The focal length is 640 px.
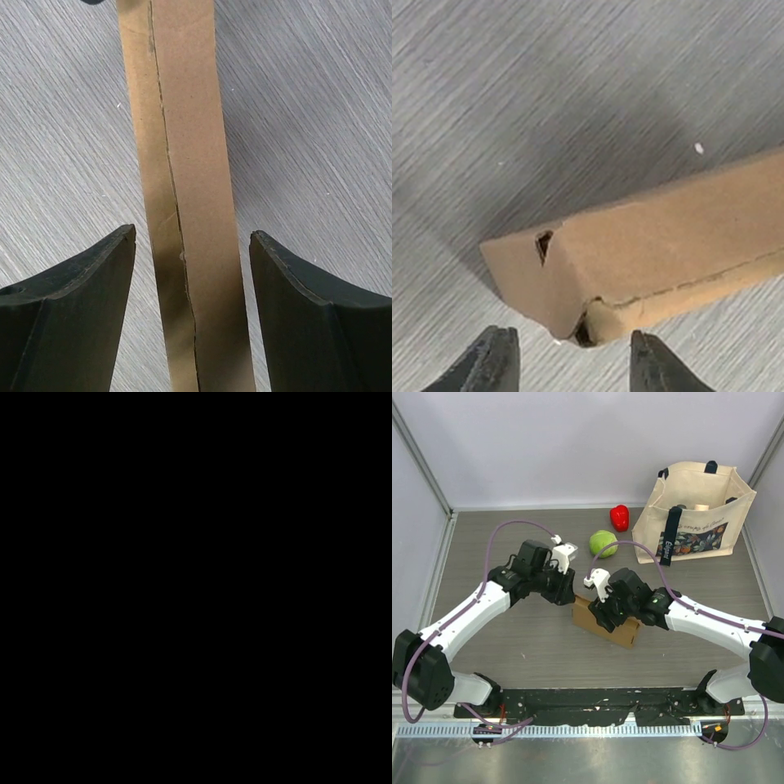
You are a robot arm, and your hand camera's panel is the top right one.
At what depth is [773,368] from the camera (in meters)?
0.324

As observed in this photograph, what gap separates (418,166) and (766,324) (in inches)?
7.39

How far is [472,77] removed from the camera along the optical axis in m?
0.280

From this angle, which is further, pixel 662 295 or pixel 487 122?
pixel 487 122

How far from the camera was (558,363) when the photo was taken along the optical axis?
0.291 metres

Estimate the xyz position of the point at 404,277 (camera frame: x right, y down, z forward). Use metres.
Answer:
(-0.079, 0.035, 0.271)

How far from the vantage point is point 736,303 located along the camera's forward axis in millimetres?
317

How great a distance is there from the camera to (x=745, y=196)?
15.5cm

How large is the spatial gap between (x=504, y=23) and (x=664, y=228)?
0.550 feet

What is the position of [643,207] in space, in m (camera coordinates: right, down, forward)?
(0.013, 0.003, 0.152)

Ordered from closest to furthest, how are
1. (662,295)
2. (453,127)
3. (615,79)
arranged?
1. (662,295)
2. (453,127)
3. (615,79)

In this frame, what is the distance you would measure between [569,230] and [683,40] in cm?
18.7

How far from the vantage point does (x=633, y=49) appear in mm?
301

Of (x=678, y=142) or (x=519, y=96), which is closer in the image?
(x=519, y=96)

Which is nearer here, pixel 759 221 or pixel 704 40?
pixel 759 221

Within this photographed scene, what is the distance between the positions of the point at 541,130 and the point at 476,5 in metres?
0.059

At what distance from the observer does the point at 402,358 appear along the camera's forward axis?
0.889 feet

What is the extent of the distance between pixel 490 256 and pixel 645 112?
0.100m

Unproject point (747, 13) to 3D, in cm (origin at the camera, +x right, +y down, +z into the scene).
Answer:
(7.7, -8.7, 31.7)

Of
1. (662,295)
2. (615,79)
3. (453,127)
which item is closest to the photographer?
(662,295)

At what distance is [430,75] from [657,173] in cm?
11.1

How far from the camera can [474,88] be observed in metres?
0.280

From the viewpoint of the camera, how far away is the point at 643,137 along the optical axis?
0.991 ft
